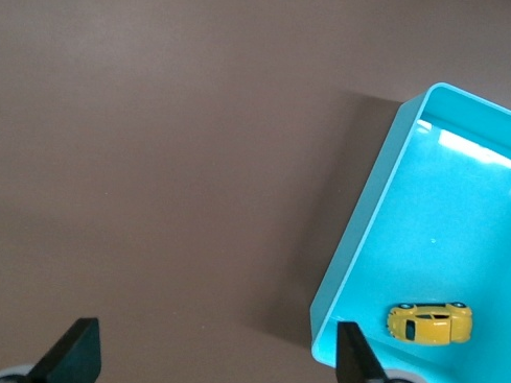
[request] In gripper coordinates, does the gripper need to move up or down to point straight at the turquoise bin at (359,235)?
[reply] down
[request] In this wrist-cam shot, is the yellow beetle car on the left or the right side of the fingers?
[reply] right
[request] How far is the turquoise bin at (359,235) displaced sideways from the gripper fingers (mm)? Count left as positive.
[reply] -134
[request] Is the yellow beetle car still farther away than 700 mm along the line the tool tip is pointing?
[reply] no
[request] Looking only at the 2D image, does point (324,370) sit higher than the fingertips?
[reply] no
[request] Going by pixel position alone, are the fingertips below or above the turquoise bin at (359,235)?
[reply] below
